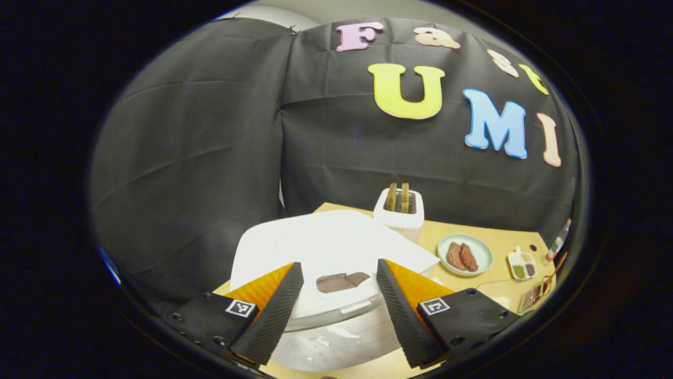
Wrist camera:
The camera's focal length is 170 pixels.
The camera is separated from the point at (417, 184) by 27 in.
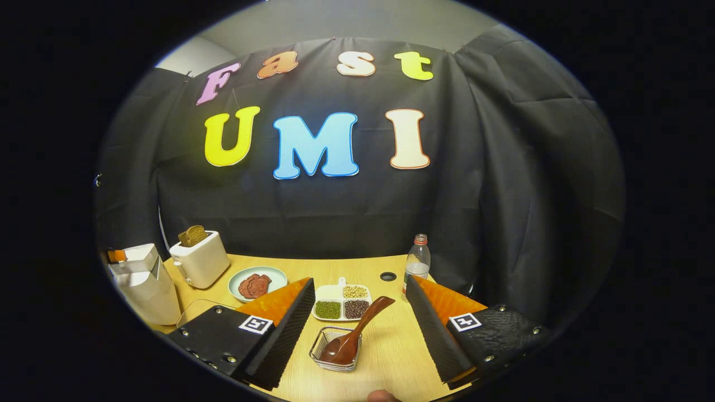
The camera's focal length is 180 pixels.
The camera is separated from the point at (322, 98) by 26 in.
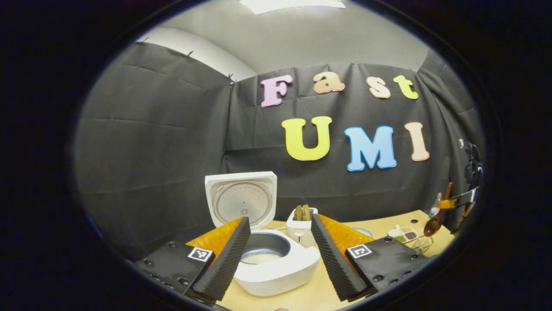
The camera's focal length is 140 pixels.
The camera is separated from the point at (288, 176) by 38 in.
